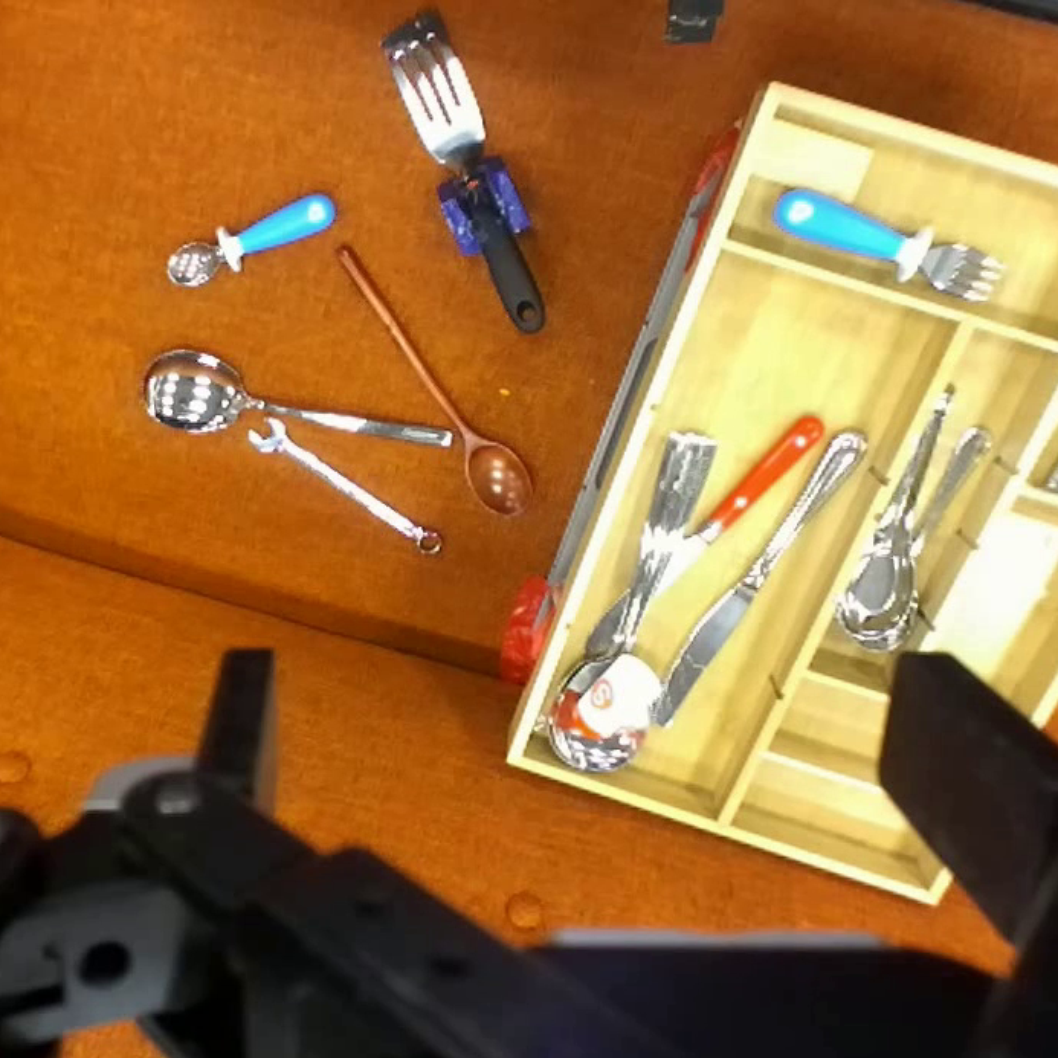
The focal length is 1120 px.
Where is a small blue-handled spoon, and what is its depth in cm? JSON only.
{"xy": [301, 219], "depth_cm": 77.8}
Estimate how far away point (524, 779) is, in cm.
81.6
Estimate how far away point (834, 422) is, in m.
0.69
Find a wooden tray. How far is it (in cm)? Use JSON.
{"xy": [797, 330], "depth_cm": 67.4}
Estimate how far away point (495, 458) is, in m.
0.84
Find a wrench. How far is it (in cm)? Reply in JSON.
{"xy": [275, 445], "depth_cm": 86.2}
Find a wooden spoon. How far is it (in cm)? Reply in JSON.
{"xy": [492, 467], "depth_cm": 83.9}
